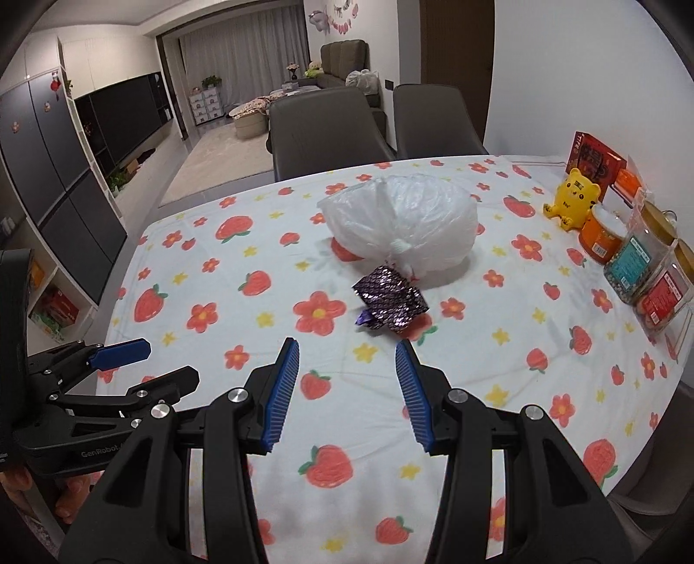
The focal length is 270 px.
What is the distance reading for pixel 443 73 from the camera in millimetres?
1628

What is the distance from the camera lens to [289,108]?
0.808 m

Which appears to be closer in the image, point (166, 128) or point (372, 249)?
point (372, 249)

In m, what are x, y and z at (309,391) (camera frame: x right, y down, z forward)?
(-0.041, 0.124, 0.277)

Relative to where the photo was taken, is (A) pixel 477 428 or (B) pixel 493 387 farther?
(B) pixel 493 387

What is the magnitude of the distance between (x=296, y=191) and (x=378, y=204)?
1.021 feet

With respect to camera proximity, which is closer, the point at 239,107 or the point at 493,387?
the point at 493,387

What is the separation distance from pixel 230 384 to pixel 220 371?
0.083ft

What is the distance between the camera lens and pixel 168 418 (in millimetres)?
61

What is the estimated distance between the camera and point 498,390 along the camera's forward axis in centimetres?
25.4

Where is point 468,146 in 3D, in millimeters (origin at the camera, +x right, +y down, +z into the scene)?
(552, -603, 1020)

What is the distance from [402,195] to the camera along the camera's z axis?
300 mm

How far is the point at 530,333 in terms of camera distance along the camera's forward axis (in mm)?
293

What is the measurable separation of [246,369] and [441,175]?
560 mm

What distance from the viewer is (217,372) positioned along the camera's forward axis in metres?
0.295

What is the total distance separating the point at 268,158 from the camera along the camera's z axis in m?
2.471

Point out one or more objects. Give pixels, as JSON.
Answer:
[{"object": "yellow figurine", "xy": [573, 198]}, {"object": "red box", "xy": [597, 162]}]

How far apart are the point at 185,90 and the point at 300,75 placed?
2535mm
